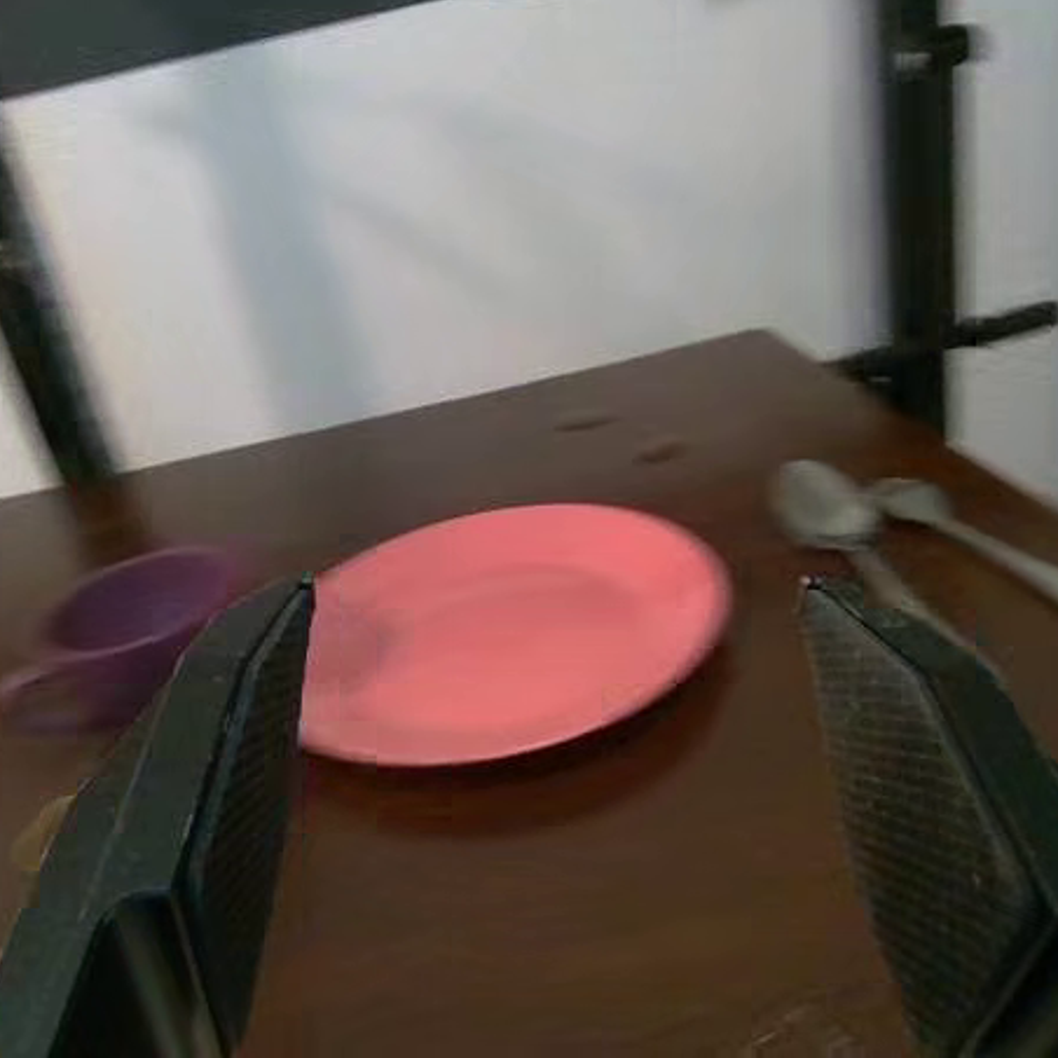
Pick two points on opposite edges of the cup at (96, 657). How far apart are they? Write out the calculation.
Actual size ~ 10.2 cm
Opposite edges: (40, 730), (183, 547)
Size in the image = sqrt((183 - 40)**2 + (730 - 547)**2) = 232 px
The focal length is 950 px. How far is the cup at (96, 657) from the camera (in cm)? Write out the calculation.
Depth = focal length * actual size / size in the image = 950 * 10.2 / 232 = 41.8 cm
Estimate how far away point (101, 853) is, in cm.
6.8
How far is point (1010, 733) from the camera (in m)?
0.077
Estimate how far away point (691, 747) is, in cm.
32.2
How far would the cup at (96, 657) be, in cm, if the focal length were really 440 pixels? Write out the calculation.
Depth = focal length * actual size / size in the image = 440 * 10.2 / 232 = 19.3 cm
